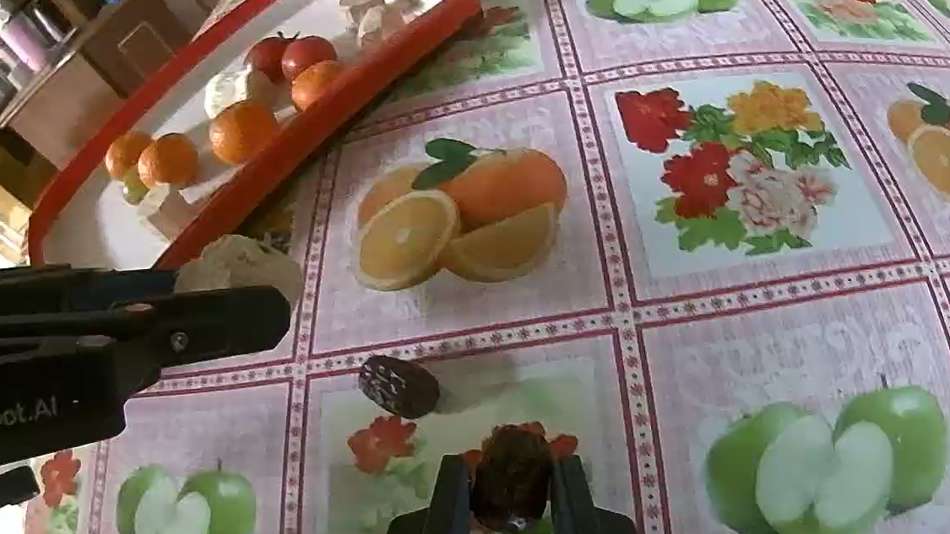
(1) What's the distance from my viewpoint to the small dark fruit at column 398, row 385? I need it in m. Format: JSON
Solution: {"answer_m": 0.159}
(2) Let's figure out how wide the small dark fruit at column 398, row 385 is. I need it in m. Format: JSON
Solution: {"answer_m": 0.017}
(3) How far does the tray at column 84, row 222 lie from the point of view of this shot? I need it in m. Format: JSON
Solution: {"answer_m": 0.265}
